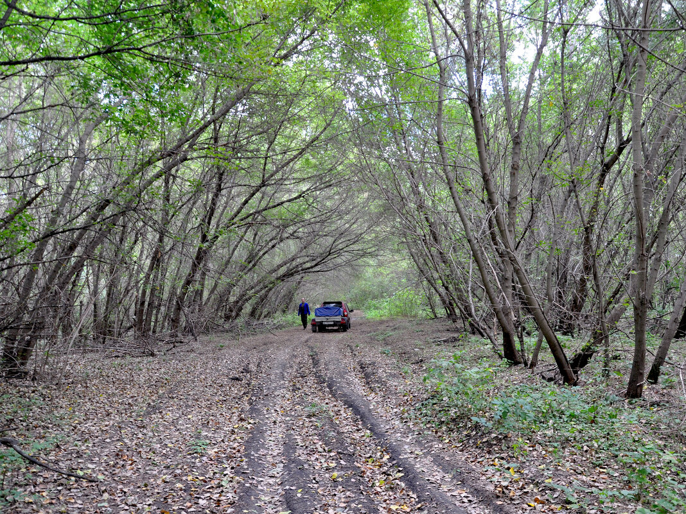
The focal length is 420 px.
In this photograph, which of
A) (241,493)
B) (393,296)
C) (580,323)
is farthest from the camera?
(393,296)

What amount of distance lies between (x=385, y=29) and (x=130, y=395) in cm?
932

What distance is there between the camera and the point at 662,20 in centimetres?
734

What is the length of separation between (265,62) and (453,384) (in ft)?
24.9

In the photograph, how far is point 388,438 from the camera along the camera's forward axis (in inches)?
228

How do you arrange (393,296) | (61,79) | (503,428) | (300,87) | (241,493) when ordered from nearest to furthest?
1. (241,493)
2. (503,428)
3. (61,79)
4. (300,87)
5. (393,296)

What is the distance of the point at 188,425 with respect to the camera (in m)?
6.52

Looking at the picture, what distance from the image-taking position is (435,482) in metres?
4.47

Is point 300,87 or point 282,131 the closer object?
point 300,87

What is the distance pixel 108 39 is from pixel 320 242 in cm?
1589

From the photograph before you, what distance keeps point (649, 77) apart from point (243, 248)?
16886 millimetres

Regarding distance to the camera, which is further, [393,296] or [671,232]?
[393,296]

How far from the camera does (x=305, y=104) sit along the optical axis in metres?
13.3

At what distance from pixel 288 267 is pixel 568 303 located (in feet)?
48.9

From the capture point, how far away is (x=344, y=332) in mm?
21469

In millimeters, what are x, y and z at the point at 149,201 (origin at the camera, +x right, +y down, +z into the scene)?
(-4062, -1176, 8852)

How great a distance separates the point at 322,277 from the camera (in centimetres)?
3017

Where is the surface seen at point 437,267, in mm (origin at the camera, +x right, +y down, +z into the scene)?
(2694, 292, 11961)

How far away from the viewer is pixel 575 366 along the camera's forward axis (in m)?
7.43

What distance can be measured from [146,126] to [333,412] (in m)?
6.19

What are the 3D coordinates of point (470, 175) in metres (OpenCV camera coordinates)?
(3.26, -2.08, 10.74)

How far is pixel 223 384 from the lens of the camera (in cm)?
939
